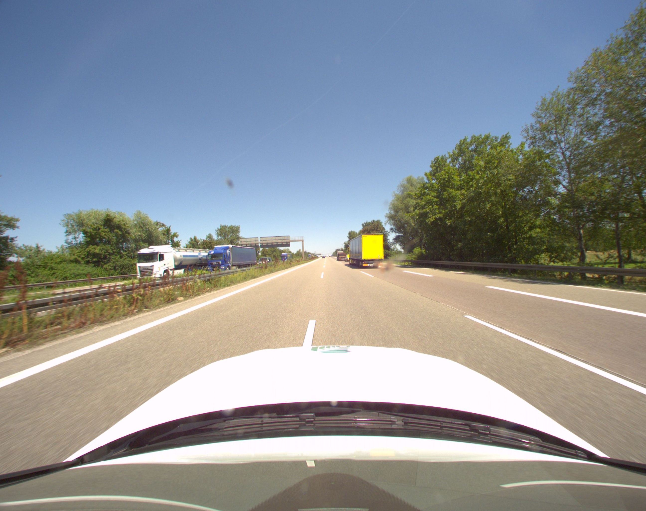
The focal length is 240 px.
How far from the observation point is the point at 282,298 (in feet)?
29.7

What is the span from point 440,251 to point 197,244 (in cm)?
5017

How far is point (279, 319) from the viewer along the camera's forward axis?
5994 millimetres

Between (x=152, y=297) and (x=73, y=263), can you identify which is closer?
(x=152, y=297)

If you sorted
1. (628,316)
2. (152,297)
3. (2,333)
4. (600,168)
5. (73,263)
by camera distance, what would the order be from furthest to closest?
1. (73,263)
2. (600,168)
3. (152,297)
4. (628,316)
5. (2,333)

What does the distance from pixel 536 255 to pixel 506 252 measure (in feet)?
6.67

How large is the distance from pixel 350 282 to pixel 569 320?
32.1 feet

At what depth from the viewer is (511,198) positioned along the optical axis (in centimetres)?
1821

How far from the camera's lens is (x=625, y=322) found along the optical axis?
4.99m

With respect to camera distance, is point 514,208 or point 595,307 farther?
point 514,208

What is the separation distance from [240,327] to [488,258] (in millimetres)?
20799

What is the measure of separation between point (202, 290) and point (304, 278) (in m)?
7.16

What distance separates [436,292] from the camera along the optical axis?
31.5 feet

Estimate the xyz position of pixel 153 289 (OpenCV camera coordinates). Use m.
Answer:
(-6.79, 1.37, 9.42)

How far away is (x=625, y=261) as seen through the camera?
13161 mm

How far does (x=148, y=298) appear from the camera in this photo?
350 inches

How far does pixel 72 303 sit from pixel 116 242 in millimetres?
36935

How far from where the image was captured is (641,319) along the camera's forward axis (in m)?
5.17

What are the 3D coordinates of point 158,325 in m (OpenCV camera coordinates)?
(-4.05, 1.69, 5.79)

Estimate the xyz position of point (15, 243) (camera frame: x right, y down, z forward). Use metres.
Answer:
(-32.65, -1.13, 25.28)

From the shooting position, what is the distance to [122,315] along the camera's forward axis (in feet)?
22.9

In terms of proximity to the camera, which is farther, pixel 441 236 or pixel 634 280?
pixel 441 236

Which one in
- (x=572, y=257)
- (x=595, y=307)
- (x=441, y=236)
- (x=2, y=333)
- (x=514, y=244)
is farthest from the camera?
(x=441, y=236)
